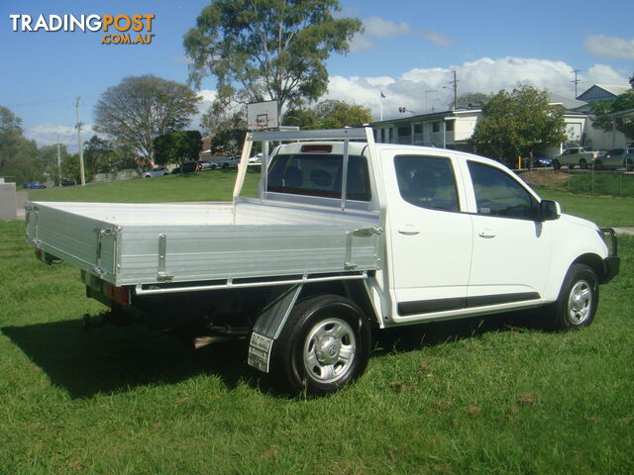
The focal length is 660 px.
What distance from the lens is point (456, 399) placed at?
475 centimetres

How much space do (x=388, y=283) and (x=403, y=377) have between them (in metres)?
0.76

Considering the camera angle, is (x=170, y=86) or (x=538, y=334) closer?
(x=538, y=334)

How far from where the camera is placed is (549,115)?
45.4 metres

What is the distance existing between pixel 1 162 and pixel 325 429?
8001 cm

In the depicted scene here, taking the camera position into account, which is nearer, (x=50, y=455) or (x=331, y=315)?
(x=50, y=455)

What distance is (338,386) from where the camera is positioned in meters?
4.89

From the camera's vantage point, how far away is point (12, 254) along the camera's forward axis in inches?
463

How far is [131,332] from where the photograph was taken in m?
6.62

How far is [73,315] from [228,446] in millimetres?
3919

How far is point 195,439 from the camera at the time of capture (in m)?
4.09

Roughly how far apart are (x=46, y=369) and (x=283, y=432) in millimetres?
2312

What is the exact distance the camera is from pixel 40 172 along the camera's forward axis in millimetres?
78562

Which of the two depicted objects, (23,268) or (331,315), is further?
(23,268)

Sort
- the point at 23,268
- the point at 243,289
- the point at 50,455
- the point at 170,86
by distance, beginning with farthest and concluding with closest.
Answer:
the point at 170,86, the point at 23,268, the point at 243,289, the point at 50,455

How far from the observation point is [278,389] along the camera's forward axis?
4750mm

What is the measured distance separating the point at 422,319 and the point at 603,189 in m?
31.3

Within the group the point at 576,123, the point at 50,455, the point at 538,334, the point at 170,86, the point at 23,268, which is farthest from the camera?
the point at 170,86

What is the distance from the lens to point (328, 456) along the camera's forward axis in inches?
153

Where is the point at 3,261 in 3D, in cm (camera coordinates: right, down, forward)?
(-507, 39, 1072)

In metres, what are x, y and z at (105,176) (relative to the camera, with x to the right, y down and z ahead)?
(-24.07, -6.93, 75.50)

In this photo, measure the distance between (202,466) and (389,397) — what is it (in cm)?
157

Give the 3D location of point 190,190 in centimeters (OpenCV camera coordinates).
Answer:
(-772, -288, 4053)
